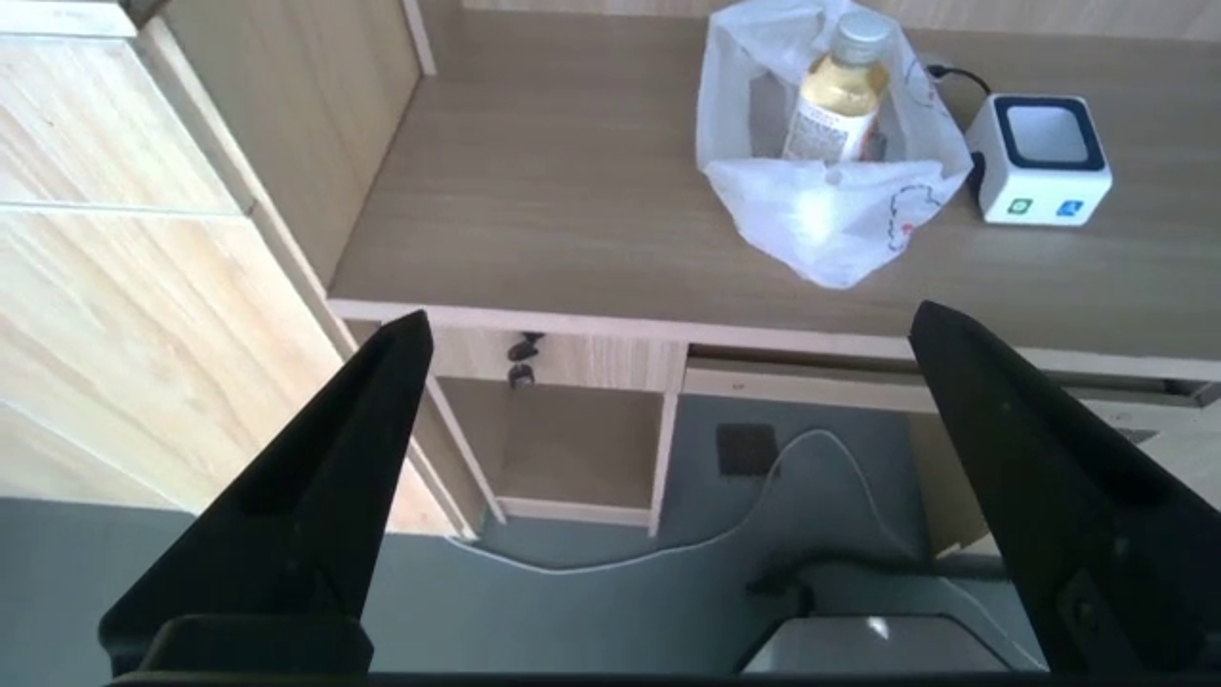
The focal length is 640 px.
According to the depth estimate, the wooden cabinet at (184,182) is 43 cm from the camera.
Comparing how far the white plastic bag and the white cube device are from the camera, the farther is the white cube device.
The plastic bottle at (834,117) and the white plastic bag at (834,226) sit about 9 cm from each other.
